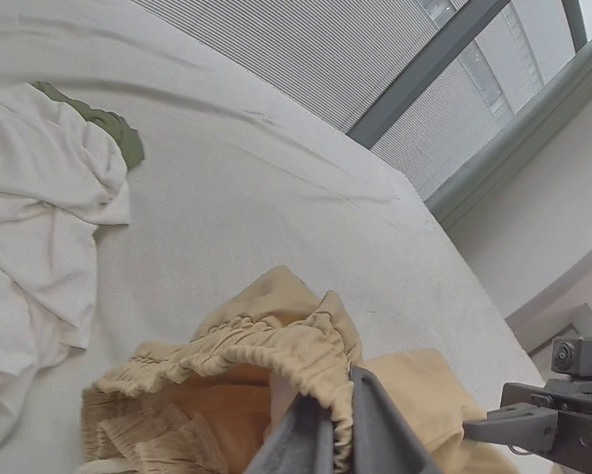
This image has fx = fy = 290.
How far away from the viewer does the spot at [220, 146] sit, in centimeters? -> Looks like 47.3 centimeters.
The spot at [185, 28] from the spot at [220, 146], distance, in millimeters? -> 843 millimeters or so.
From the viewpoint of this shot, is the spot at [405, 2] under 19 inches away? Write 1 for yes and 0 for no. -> 0
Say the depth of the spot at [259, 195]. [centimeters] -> 45.3 centimeters, roughly.
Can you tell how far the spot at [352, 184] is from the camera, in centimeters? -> It's 77.6 centimeters away.
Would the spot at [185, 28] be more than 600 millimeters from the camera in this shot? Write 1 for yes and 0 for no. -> 1
